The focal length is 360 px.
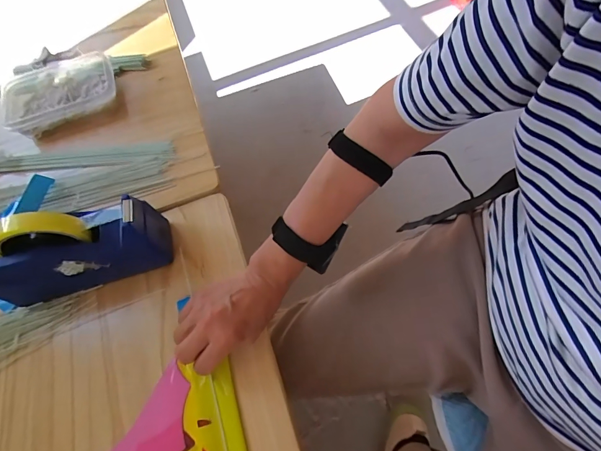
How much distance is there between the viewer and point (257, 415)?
409mm

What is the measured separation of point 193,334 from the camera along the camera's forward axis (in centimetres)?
38.1

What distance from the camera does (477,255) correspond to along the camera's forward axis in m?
0.397

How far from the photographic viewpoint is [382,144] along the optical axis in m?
0.339

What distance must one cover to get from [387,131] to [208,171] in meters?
0.304

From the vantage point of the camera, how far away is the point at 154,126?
1.983 ft

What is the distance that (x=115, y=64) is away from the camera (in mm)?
669

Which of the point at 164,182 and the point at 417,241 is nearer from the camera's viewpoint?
the point at 417,241

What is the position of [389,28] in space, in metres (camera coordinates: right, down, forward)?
(0.351, -0.779, 1.401)

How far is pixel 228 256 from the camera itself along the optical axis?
0.477 meters

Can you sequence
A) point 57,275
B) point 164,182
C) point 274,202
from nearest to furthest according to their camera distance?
point 57,275
point 164,182
point 274,202

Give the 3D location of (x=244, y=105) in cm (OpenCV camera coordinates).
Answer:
(-20.4, -44.5, 134.6)

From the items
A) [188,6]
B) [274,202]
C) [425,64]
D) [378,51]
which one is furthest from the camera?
[188,6]

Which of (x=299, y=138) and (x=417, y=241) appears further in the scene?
(x=299, y=138)

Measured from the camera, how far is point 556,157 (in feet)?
0.751

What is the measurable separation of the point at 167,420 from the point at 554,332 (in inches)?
15.48

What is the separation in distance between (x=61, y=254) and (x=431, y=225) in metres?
0.448

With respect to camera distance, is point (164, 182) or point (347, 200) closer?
point (347, 200)

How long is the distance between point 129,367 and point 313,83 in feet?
3.813

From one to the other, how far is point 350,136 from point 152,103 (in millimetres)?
431

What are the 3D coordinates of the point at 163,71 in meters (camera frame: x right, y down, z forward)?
(-0.250, -0.284, 0.671)

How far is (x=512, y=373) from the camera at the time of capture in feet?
1.124

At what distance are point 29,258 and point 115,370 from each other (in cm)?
16.1
